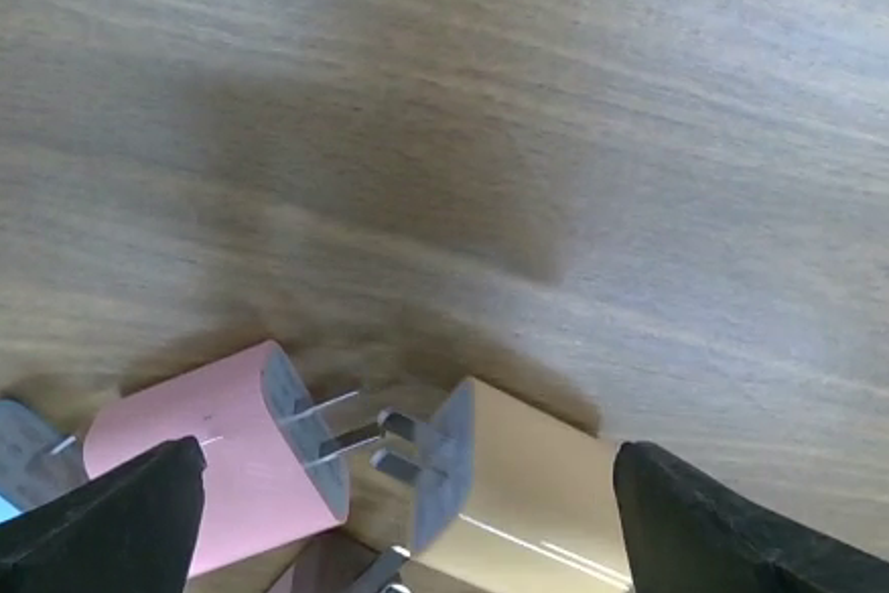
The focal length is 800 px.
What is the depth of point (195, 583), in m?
0.218
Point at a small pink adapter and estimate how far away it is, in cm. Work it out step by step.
Location: (279, 470)
Edges: (200, 367), (271, 546)
Span in the image = √((271 - 200)² + (546 - 367)²) = 193 px
Real span ≈ 4.2 cm
Depth = focal length × real span / span in the image = 800 × 4.2 / 193 = 17.4 cm
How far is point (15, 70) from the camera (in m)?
0.147
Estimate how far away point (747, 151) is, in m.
0.163
